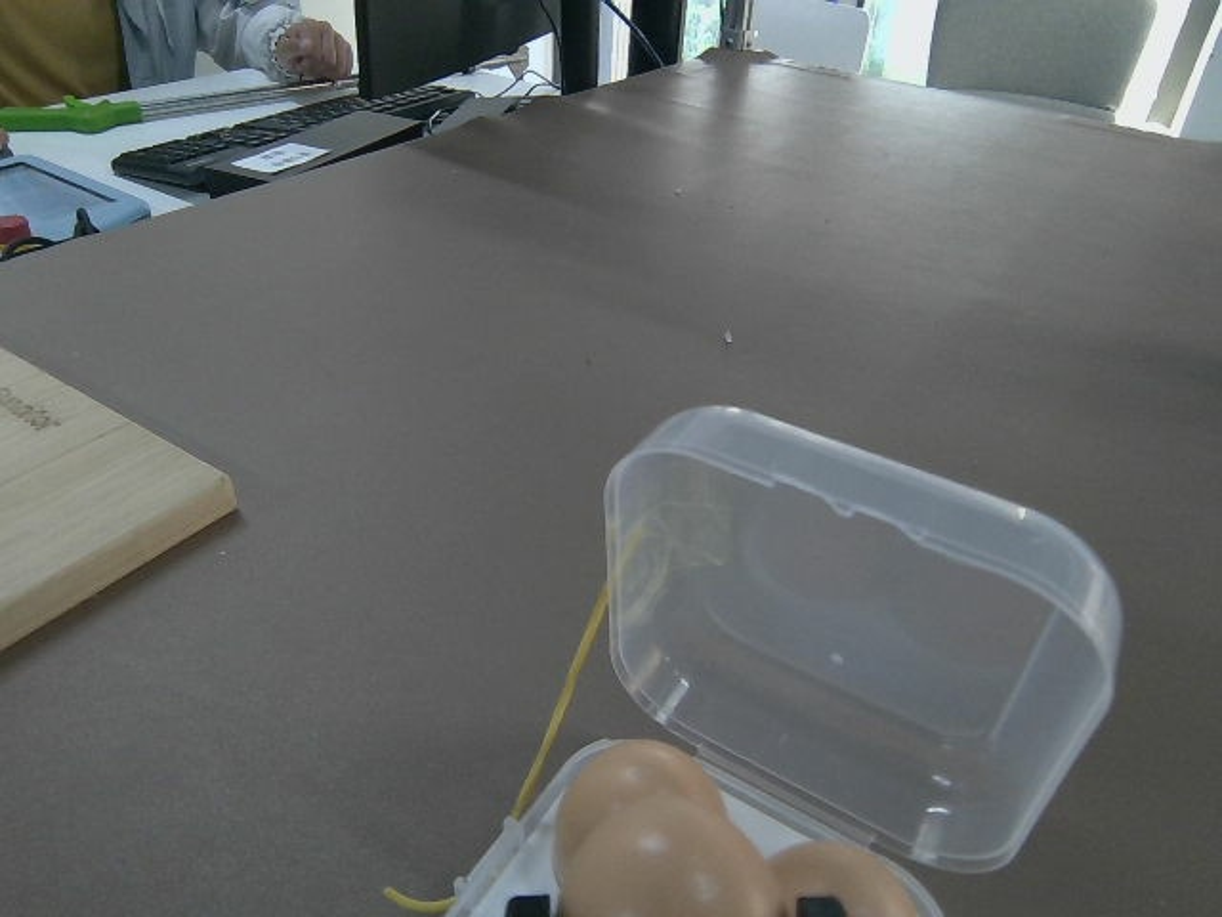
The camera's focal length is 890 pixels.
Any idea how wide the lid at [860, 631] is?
10.4 centimeters
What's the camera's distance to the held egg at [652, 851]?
15.5 centimeters
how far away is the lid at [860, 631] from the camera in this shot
19.6 centimeters
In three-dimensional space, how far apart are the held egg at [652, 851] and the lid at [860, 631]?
7.0 centimeters
